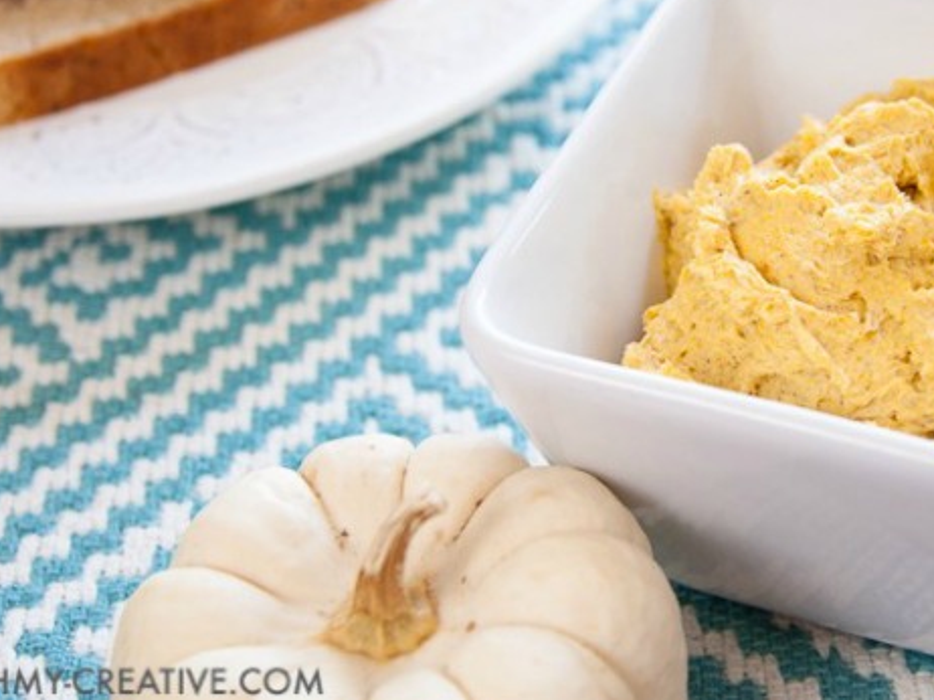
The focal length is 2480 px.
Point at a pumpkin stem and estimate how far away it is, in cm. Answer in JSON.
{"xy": [387, 591], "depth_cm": 33.3}
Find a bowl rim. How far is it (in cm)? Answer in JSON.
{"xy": [898, 444], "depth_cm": 32.5}
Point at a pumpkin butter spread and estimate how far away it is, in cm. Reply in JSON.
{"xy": [930, 280], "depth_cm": 35.4}
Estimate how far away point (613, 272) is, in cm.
38.9
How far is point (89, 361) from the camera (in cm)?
43.6
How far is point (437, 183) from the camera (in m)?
0.48
